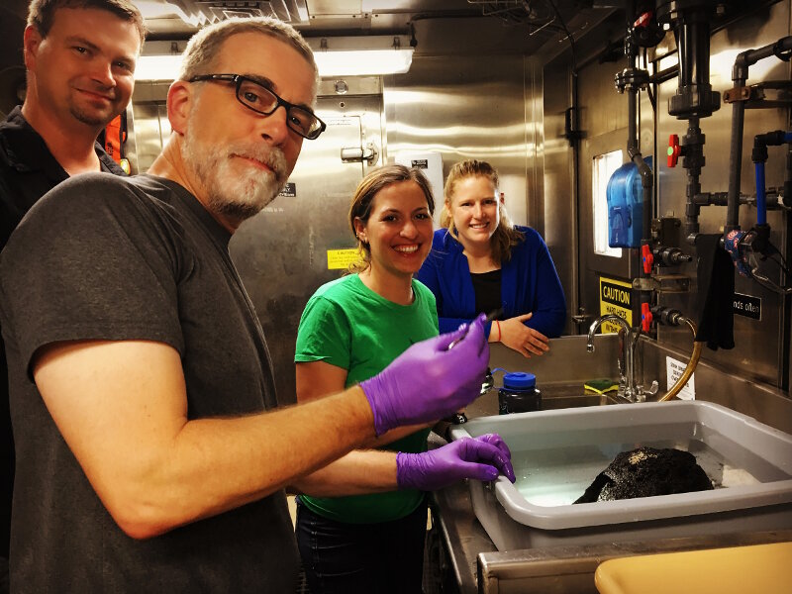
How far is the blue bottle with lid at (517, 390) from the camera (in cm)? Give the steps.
Opposite edges: (497, 395), (541, 395)
True size ≈ 13.4 cm
Apparent size = 541 - 497 = 44 px
Focal length ≈ 570 px
Depth = focal length * true size / apparent size = 570 * 13.4 / 44 = 173.6 cm
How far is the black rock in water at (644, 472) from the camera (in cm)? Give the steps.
Opposite edges: (574, 501), (714, 487)
True size ≈ 29.8 cm
Apparent size = sqrt((714 - 574)^2 + (501 - 487)^2) = 141 px
Depth = focal length * true size / apparent size = 570 * 29.8 / 141 = 120.5 cm
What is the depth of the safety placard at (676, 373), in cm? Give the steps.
Opposite edges: (679, 360), (680, 399)
True size ≈ 14.4 cm
Apparent size = sqrt((680 - 679)^2 + (399 - 360)^2) = 39 px
Depth = focal length * true size / apparent size = 570 * 14.4 / 39 = 210.5 cm
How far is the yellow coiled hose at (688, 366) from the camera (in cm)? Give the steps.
Opposite edges: (687, 317), (670, 401)
True size ≈ 27.5 cm
Apparent size = sqrt((687 - 670)^2 + (401 - 317)^2) = 86 px
Depth = focal length * true size / apparent size = 570 * 27.5 / 86 = 182.3 cm
